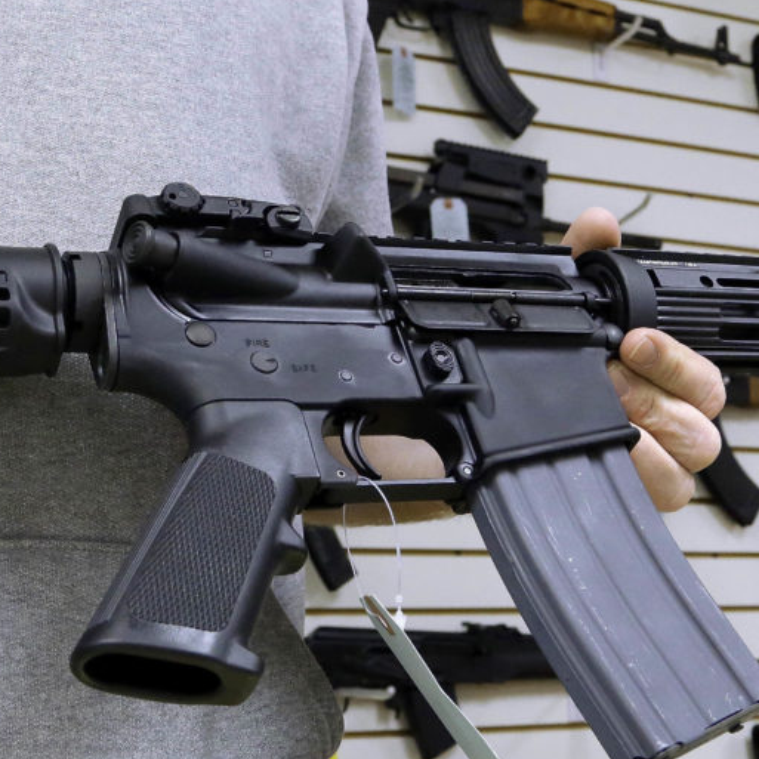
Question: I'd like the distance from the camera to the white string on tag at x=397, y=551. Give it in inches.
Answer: Approx. 29.7 inches

